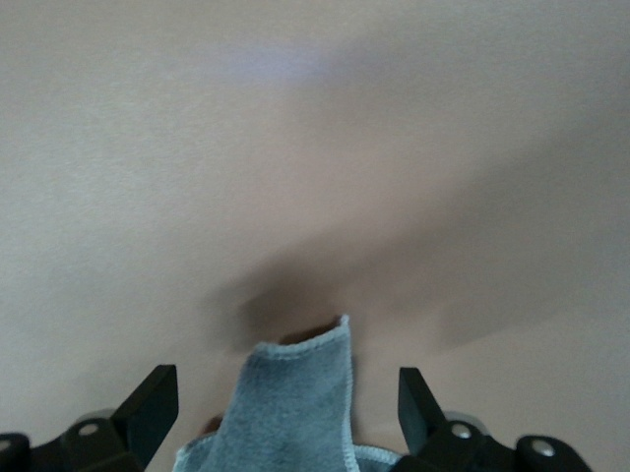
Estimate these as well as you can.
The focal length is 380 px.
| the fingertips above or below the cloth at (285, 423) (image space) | above |
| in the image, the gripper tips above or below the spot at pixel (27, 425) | above |
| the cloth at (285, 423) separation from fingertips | 1.9cm |
